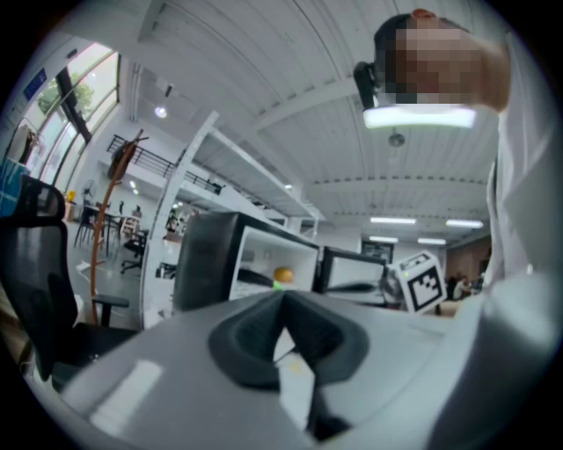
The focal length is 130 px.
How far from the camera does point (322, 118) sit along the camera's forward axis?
140.8 centimetres

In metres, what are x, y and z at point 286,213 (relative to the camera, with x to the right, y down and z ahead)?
(0.063, -0.204, 2.324)

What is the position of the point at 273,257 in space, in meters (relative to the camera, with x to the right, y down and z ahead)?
(-0.046, 0.155, 0.620)

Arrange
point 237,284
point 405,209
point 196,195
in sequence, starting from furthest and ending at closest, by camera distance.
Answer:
point 405,209, point 196,195, point 237,284

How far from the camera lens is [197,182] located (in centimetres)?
543.4

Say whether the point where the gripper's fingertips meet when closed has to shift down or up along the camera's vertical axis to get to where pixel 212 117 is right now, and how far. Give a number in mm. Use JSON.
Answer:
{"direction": "up", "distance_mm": 774}

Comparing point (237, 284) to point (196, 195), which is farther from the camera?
point (196, 195)

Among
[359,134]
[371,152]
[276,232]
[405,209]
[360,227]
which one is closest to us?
[276,232]

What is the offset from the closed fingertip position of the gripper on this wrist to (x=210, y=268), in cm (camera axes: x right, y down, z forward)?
(-15.0, 3.3, 12.5)

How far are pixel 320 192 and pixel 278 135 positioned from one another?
5.740 ft

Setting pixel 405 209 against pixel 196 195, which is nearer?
pixel 196 195

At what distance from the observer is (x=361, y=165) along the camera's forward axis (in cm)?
205.6

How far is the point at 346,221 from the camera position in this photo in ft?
15.300

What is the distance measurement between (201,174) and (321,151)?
5539 millimetres

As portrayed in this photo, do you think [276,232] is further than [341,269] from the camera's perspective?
No

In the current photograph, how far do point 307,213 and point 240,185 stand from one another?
3.477ft

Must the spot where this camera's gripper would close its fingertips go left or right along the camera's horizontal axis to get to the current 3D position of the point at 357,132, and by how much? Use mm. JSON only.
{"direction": "right", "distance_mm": 1011}

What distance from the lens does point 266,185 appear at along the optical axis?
1.388 m

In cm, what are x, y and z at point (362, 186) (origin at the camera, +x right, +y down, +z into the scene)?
(170.9, -81.1, 251.9)

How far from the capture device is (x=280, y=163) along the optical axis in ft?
7.170

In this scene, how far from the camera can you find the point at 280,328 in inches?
3.81

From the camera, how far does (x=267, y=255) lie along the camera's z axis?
59.5 centimetres

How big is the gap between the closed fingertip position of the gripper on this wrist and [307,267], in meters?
0.439

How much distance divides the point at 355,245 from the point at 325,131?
14.796 feet

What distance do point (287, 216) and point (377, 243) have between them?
15.787 ft

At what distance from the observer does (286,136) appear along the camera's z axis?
187.1 centimetres

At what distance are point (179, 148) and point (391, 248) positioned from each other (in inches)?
383.06
